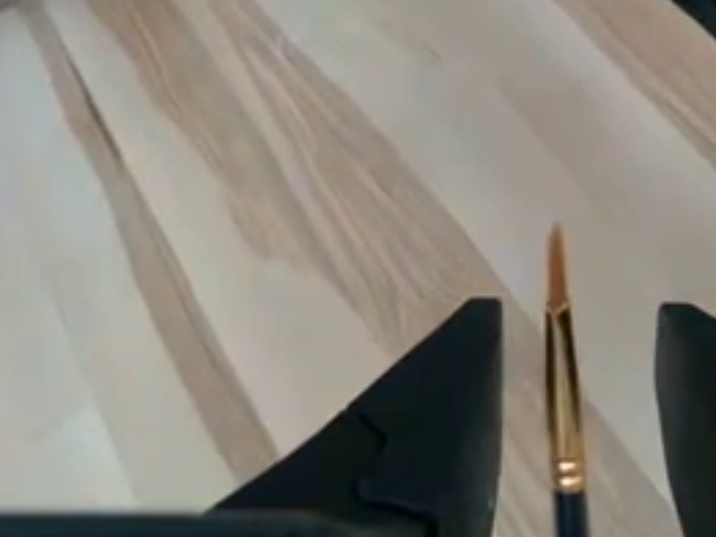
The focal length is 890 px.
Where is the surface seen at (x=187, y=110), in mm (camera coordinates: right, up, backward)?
(-65, 62, -359)

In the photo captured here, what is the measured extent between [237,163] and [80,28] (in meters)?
0.105

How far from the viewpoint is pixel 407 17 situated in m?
0.359

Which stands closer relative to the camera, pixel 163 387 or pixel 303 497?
pixel 303 497

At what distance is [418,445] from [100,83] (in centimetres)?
33.3

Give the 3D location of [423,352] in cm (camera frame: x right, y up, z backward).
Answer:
(0.7, -0.8, -9.0)

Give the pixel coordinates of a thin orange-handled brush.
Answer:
(563,406)

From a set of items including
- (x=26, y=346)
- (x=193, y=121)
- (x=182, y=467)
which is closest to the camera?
(x=182, y=467)

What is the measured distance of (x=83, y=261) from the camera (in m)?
0.336

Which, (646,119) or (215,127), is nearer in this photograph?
(646,119)

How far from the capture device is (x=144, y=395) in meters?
0.309

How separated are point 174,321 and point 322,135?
3.40 inches

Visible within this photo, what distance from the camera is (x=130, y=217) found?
1.119 ft

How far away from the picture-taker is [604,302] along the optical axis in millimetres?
289

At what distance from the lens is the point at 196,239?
0.331 m

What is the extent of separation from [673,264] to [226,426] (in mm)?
155

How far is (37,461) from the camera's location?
306 millimetres

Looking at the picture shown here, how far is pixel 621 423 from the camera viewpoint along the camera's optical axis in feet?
0.890
